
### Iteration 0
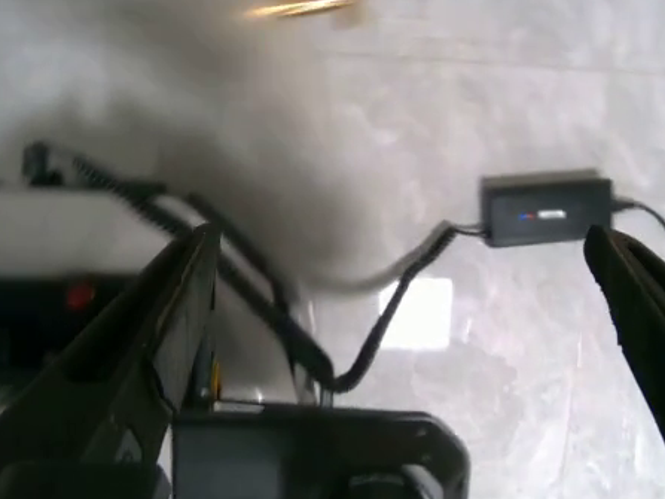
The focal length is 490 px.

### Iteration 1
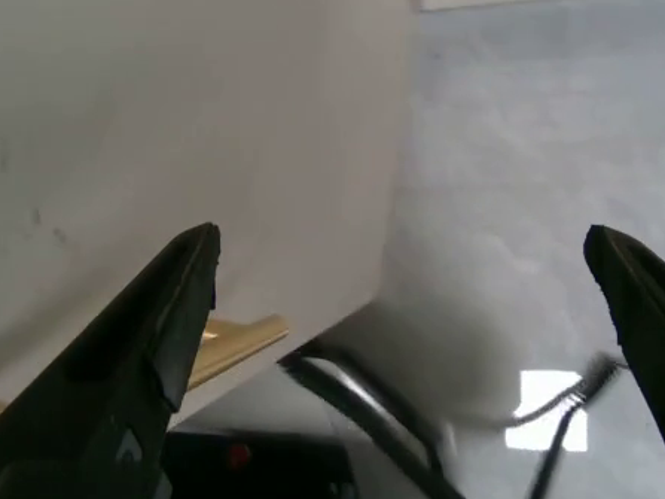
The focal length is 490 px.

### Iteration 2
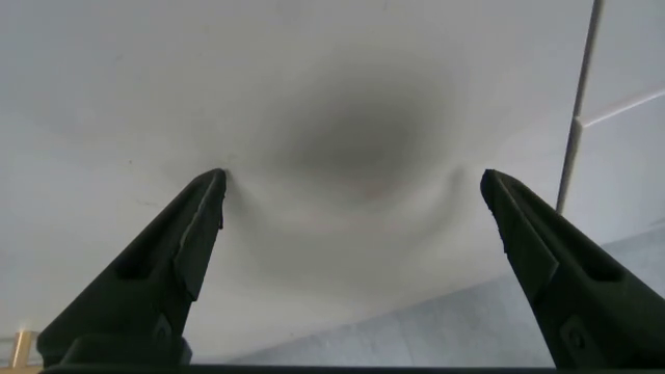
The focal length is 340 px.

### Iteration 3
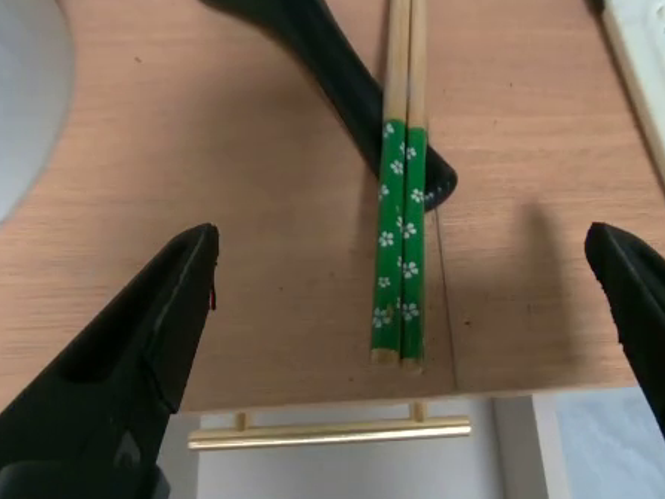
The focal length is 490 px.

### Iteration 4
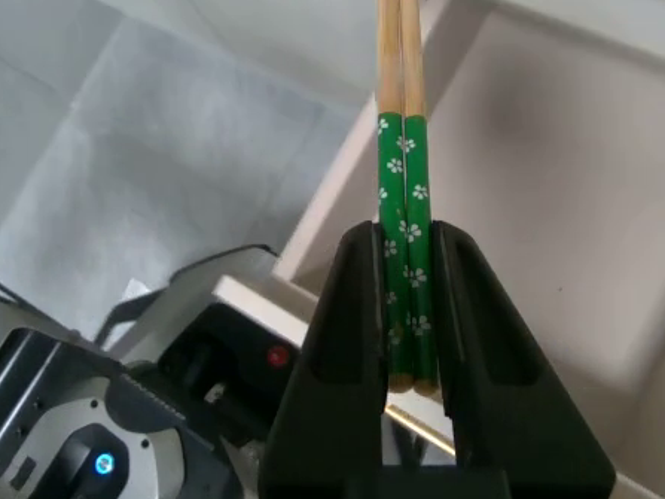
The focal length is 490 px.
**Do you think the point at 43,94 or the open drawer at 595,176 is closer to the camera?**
The open drawer at 595,176

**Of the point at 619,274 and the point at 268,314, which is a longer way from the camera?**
The point at 619,274

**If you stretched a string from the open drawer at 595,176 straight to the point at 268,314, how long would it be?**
Approximately 37.0 centimeters

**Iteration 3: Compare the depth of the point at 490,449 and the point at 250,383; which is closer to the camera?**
The point at 250,383

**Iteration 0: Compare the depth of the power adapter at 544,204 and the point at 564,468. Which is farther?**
The point at 564,468

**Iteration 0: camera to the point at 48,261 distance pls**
Approximately 57.1 centimeters

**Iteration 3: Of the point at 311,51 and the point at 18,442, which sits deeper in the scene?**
The point at 311,51

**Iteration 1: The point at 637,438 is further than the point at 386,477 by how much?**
Approximately 14.3 centimeters

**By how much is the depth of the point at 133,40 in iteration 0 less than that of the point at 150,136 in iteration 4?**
33.4 centimeters

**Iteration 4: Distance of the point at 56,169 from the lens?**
Approximately 119.0 centimeters

